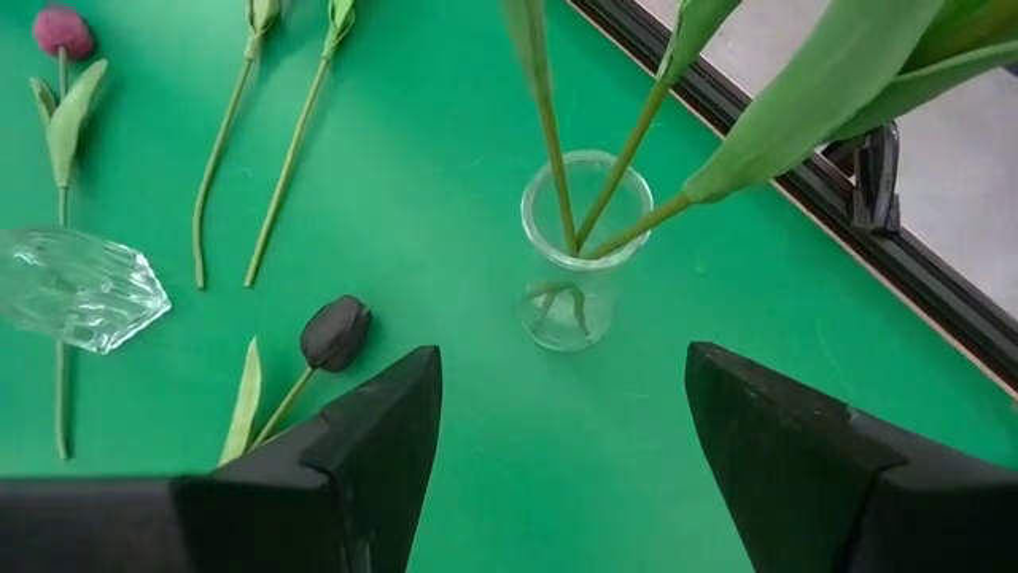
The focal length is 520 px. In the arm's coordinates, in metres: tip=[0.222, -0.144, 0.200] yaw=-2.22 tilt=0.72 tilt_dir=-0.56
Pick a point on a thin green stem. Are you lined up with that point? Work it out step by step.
Thin green stem: pixel (323, 64)
Spot straight below the gripper: (550, 438)
Error right in the image ≈ -0.163 m
Error up in the image ≈ 0.269 m
Image right, in the arm's axes = (cos(yaw), sin(yaw)) = (cos(-2.22), sin(-2.22)) = (-0.605, -0.797)
Image up, in the arm's axes = (-sin(yaw), cos(yaw)) = (0.797, -0.605)
Move = error right × image right + error up × image up = -0.163 × (-0.605, -0.797) + 0.269 × (0.797, -0.605) = (0.313, -0.033) m
Target = tip + move = (0.222, -0.144) + (0.313, -0.033) = (0.535, -0.177) m
Length of the move = √(0.313² + (-0.033)²) = 0.315 m
Lined up (within 0.02 m)? 0.315 ≥ 0.02, so no
